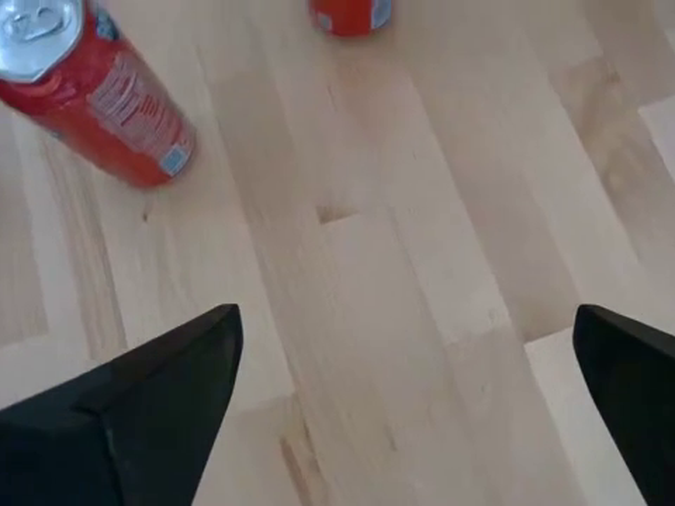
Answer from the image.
[request] depth from camera for point (235, 158)
Reply in plain English.
[reply] Looks like 32.5 centimeters.
[request] Give the depth of point (272, 257) relative to the camera. Reply in plain English.
[reply] Estimated at 30.5 centimeters.
[request] Give me the depth of point (398, 461). Reply in plain English.
[reply] Looks like 26.8 centimeters.
[request] What's the z-distance of point (343, 242) from the camera? Reply in plain English.
[reply] 30.3 centimeters from the camera.
